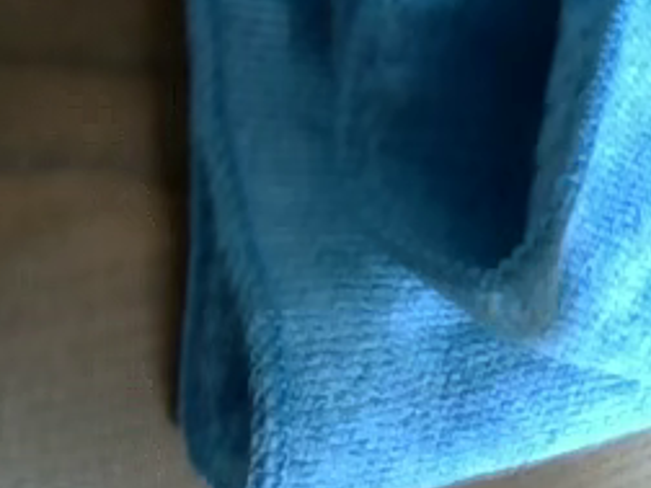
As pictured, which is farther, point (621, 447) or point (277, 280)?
point (621, 447)

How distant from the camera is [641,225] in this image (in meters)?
0.12

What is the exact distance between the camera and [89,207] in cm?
12.7

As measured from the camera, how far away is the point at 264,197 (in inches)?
4.67

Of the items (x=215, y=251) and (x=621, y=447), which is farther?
(x=621, y=447)

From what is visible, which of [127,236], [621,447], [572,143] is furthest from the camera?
[621,447]

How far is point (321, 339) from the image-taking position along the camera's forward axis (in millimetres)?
117

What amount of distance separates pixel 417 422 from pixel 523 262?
0.03 metres

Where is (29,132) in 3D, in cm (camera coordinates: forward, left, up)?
(12.2, 4.2, 1.6)

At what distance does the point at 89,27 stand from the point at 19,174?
24mm

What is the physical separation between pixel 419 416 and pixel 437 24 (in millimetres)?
57

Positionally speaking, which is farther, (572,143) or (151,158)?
(151,158)

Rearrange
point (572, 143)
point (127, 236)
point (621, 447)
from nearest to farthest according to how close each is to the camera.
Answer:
point (572, 143) < point (127, 236) < point (621, 447)

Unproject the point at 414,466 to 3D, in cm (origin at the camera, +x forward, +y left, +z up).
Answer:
(12.8, -1.4, -3.4)

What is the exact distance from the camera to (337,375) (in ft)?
0.38

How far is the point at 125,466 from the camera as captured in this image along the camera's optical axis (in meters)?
0.13

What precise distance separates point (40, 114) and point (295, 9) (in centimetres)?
4.0

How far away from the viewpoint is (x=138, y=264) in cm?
13.2

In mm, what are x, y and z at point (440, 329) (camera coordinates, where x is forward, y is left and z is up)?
(127, -17, -13)

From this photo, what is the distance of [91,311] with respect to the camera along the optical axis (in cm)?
12.9

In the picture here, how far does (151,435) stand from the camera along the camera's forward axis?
0.14m

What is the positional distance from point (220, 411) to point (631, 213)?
6.6 cm

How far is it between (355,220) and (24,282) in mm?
49
